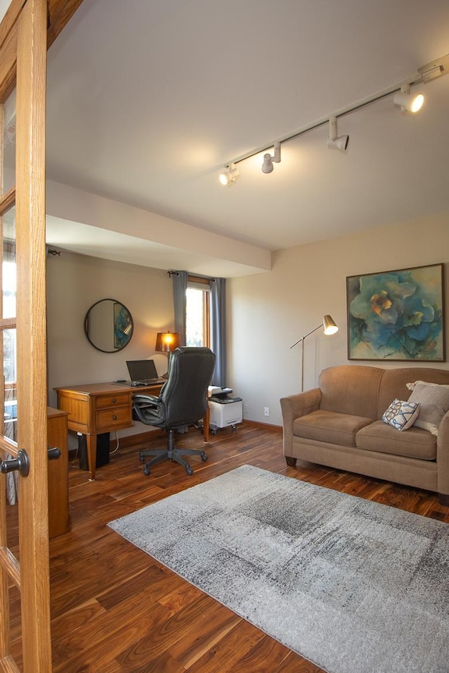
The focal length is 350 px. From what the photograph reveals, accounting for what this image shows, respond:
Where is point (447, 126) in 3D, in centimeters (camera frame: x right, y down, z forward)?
(128, -120, 200)

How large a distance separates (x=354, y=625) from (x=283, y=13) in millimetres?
2509

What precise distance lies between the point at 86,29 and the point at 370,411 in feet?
11.7

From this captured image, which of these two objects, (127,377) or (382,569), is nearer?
(382,569)

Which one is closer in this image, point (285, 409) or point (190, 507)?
point (190, 507)

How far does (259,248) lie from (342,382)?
2046 millimetres

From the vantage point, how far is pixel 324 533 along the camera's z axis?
2216mm

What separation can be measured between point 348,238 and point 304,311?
1012 millimetres

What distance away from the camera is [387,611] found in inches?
61.8

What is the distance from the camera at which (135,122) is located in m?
1.97

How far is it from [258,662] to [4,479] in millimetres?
1194

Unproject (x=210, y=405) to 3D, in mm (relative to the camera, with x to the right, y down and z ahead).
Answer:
(-181, 938, 4687)

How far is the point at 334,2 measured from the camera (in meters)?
1.28

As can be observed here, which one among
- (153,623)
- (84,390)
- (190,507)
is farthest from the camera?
(84,390)

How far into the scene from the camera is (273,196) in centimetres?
297

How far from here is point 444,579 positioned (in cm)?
177

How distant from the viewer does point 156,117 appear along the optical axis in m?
1.92

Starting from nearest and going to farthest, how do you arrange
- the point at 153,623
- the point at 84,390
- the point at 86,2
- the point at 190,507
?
1. the point at 86,2
2. the point at 153,623
3. the point at 190,507
4. the point at 84,390

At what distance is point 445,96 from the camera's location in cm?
176

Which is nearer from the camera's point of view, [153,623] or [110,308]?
[153,623]

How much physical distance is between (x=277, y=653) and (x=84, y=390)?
266 cm

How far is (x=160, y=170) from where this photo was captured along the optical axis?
2518 millimetres

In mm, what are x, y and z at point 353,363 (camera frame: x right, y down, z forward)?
(1505, 319, 4029)
